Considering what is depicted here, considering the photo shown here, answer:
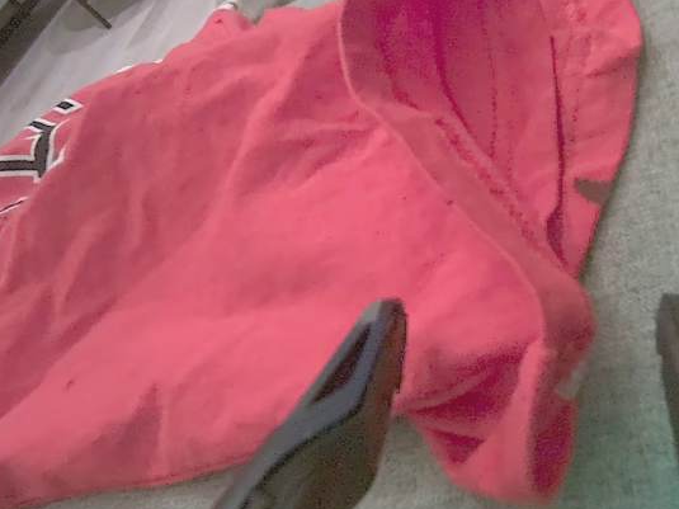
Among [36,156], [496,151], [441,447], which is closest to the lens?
[441,447]

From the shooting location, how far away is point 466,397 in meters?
0.11

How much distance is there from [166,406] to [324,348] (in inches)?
1.88

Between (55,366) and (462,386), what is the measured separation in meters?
0.15

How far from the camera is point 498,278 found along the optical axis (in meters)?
0.11

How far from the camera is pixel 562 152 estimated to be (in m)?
0.13

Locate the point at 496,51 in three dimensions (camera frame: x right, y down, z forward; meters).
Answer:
(0.036, -0.048, 0.142)

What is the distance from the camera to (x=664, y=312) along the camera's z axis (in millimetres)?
90

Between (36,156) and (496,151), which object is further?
(36,156)

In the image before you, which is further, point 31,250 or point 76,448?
point 31,250

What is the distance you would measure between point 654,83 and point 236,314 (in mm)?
116

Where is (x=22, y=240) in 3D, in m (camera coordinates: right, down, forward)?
(-0.090, -0.005, 0.216)

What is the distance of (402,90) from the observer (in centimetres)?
13.8

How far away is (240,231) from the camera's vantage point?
0.17 m

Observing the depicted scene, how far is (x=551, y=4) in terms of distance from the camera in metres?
0.16

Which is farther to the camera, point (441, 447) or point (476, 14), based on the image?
point (476, 14)

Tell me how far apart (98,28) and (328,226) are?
2168 mm

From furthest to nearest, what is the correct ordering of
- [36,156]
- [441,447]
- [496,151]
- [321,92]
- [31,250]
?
[36,156]
[31,250]
[321,92]
[496,151]
[441,447]

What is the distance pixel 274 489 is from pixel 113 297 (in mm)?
142

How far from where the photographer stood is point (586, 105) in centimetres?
13.5

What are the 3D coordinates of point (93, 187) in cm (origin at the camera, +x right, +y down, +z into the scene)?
(-6.8, -2.0, 20.4)

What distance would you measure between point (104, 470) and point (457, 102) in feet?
0.40

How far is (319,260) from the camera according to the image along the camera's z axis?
0.15 meters
